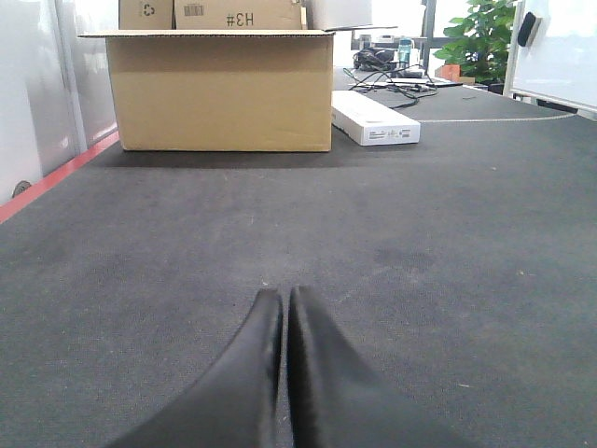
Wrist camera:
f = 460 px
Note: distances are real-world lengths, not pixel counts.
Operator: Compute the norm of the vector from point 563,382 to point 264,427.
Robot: The distance of point 563,382 from point 264,427 is about 0.373 m.
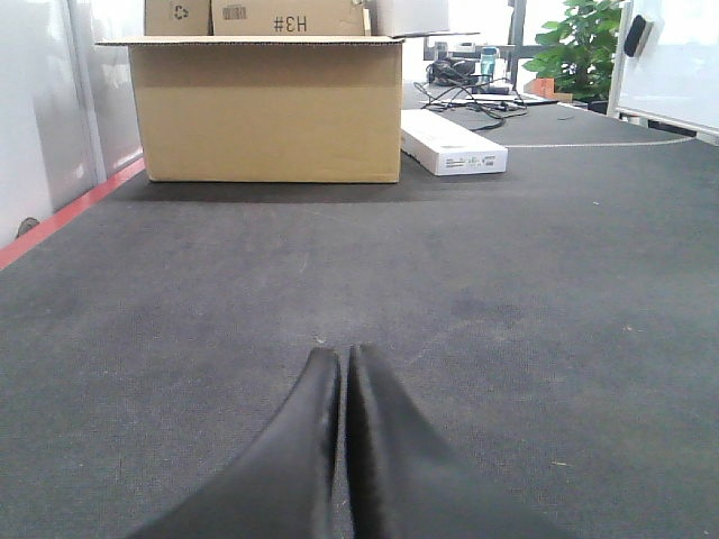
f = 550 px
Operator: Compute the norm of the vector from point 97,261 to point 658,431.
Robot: The distance of point 97,261 from point 658,431 is about 0.593 m.
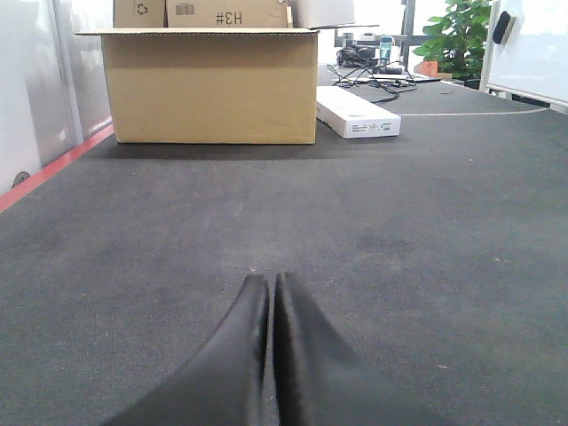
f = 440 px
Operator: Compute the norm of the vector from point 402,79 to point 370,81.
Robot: The distance of point 402,79 from point 370,81 is about 0.183 m.
